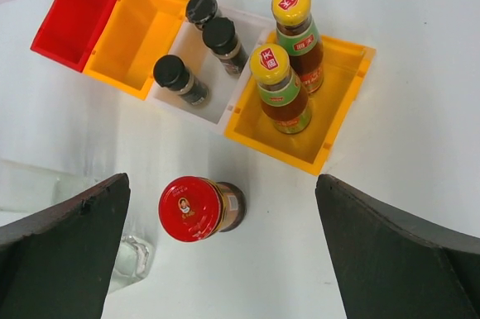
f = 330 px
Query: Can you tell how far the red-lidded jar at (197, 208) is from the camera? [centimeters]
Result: 32.0
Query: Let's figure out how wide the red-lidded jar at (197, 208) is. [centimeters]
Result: 6.0
